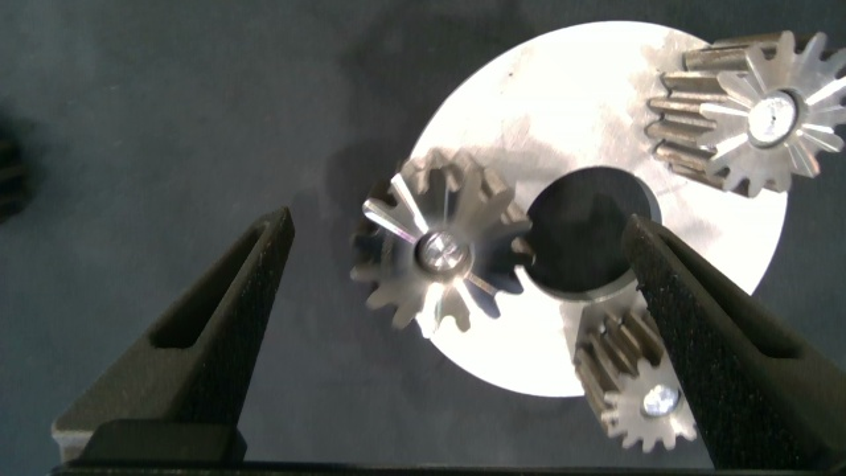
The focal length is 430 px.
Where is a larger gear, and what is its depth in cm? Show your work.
Position in the image: (442, 257)
Edge pixels: (372, 228), (518, 265)
Span in the image = sqrt((518 - 372)^2 + (265 - 228)^2) = 151 px
Actual span: about 4.2 cm
Distance = focal length * actual span / span in the image = 430 * 4.2 / 151 = 12.0 cm
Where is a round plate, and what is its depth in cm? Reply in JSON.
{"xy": [547, 117], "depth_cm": 14.0}
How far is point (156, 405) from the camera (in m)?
0.065
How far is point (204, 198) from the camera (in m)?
0.148
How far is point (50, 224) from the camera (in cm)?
14.9
